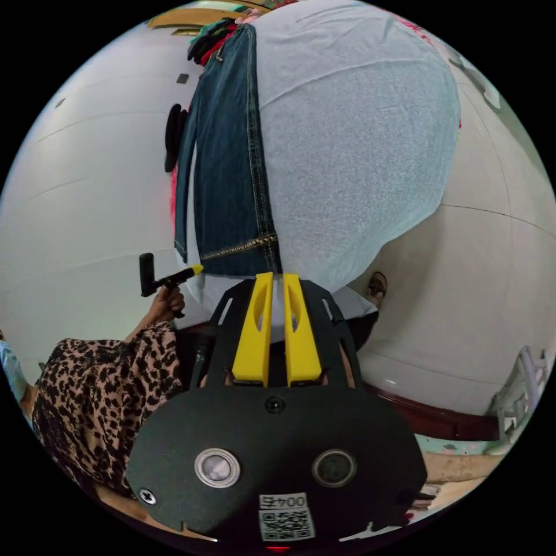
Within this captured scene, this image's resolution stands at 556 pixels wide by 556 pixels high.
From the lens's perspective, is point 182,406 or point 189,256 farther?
point 189,256

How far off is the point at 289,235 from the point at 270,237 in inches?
1.09

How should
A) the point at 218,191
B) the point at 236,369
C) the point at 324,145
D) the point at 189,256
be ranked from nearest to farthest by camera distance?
the point at 236,369 → the point at 324,145 → the point at 218,191 → the point at 189,256

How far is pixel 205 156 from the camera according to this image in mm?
285

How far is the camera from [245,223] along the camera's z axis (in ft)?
0.655

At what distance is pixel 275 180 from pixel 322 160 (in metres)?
0.060

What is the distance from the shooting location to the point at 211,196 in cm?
27.3

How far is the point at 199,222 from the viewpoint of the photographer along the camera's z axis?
0.333 m

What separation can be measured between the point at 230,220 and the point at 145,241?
3.244 feet

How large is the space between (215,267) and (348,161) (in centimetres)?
28.0

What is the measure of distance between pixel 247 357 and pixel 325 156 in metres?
0.156

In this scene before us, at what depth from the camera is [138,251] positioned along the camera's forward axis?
0.791 metres

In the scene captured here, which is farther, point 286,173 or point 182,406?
point 286,173

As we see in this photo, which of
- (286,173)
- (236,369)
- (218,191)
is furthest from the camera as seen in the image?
(218,191)

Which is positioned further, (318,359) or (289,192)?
(289,192)

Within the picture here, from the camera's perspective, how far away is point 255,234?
0.626 ft

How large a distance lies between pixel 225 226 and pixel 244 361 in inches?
9.04

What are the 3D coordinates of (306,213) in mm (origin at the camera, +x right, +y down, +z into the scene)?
(26, -64, 136)

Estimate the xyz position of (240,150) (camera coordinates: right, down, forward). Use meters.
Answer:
(-0.054, -0.199, 0.185)

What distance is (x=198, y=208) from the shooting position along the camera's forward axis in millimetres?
329

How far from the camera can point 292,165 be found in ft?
0.438

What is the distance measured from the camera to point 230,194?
0.218 meters

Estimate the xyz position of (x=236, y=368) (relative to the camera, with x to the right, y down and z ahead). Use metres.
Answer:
(-0.017, 0.035, 0.061)
